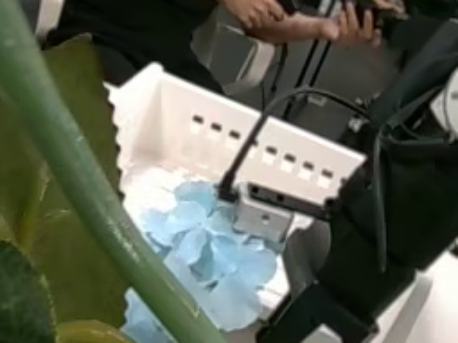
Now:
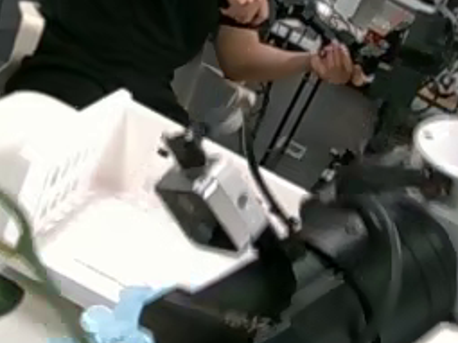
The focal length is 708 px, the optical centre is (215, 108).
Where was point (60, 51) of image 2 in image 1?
[81, 22]
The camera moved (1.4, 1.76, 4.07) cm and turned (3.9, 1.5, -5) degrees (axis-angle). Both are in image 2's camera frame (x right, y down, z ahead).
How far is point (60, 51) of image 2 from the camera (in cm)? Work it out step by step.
Same point in image 1: (81, 22)
Lens distortion: small
Without the rotation = (81, 22) rotated by (-3.9, -1.5, 5) degrees = (69, 58)
Shift in x = 69 - 60 = 9 px, too small to triangulate
Depth by eye ~ 148.2 cm
